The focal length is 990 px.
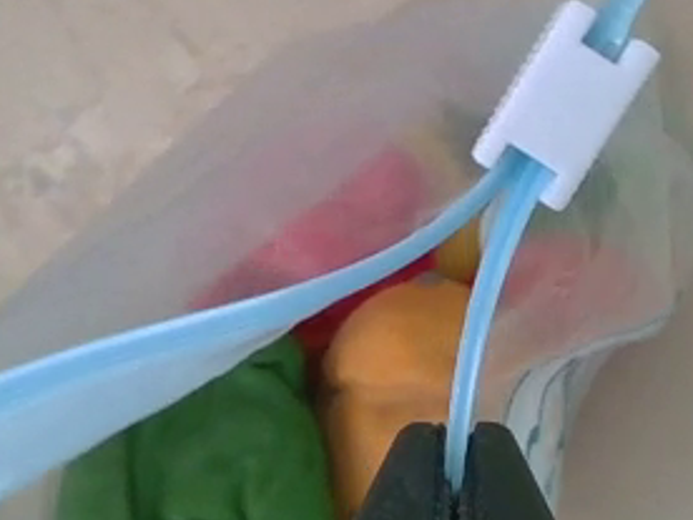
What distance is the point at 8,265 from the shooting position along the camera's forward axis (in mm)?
474

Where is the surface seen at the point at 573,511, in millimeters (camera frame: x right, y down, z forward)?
(72, 78, 315)

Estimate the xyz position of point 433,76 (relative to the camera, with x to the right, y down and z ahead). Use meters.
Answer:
(0.031, -0.066, 0.351)

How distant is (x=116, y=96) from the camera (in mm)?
447

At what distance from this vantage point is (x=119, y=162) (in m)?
0.441

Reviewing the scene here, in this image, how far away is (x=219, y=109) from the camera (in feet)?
1.342

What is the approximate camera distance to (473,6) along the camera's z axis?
1.138 feet

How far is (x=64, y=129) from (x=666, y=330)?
291mm

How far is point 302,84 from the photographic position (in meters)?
0.385

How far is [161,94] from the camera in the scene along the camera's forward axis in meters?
0.431

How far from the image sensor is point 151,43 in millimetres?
438

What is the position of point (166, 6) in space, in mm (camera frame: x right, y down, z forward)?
(-79, -112, 436)

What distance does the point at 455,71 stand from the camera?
1.136 feet
